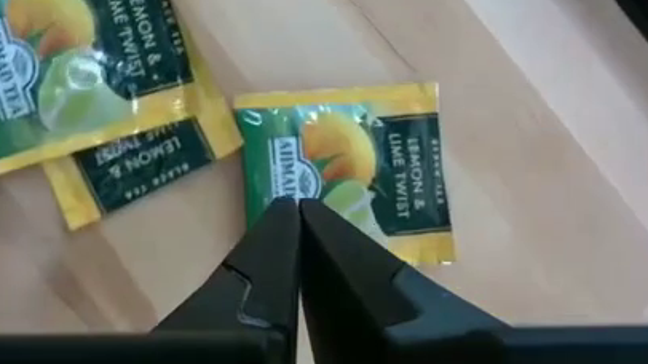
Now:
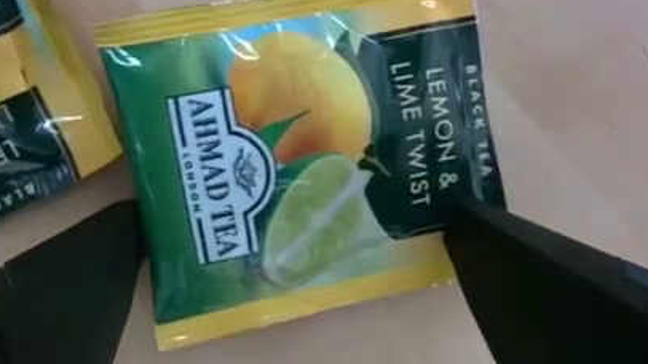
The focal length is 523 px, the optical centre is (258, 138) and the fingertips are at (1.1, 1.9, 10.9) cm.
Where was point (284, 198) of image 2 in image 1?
[325, 200]
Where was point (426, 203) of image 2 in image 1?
[406, 216]
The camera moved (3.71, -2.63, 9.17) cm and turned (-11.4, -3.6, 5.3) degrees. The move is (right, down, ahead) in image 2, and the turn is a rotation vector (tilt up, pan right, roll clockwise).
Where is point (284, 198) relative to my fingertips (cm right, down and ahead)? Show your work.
In image 1: (325, 200)
Lens distortion: small
Without the rotation = (325, 200) rotated by (11.4, 3.6, -5.3) degrees = (359, 88)
Shift in y = 88 - 198 = -110 px
Pixels from centre = 88 - 138 = -50 px
Depth = (focal length · move down - pixels from centre · move ahead) / shift = (523 · (-2.63) - (-50) · 9.17) / (-110) = (-1375.49 - (-458.5)) / (-110) = -916.99 / (-110) = 8.3 cm
Right of the camera = (x - centre x) · depth / focal length = (284 - 258) · 8.3 / 523 = 0.4 cm
Down from the camera = (y - centre y) · depth / focal length = (198 - 138) · 8.3 / 523 = 1.0 cm
From the fingertips = (right, down, depth) - fingertips = (0.4, 1.0, 8.3) - (1.1, 1.9, 10.9) = (-0.7, -0.9, -2.6) cm
Between the fingers? maybe
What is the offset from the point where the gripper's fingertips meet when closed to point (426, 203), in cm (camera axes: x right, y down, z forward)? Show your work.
In image 1: (406, 216)
Lens distortion: small
Without the rotation = (406, 216) rotated by (11.4, 3.6, -5.3) degrees = (443, 96)
Shift in y = 96 - 203 = -107 px
Pixels from centre = 96 - 138 = -42 px
Depth = (focal length · move down - pixels from centre · move ahead) / shift = (523 · (-2.63) - (-42) · 9.17) / (-107) = (-1375.49 - (-385.14)) / (-107) = -990.35 / (-107) = 9.3 cm
Right of the camera = (x - centre x) · depth / focal length = (426 - 258) · 9.3 / 523 = 3.0 cm
Down from the camera = (y - centre y) · depth / focal length = (203 - 138) · 9.3 / 523 = 1.2 cm
From the fingertips = (right, down, depth) - fingertips = (3.0, 1.2, 9.3) - (1.1, 1.9, 10.9) = (1.9, -0.7, -1.6) cm
Between the fingers? maybe
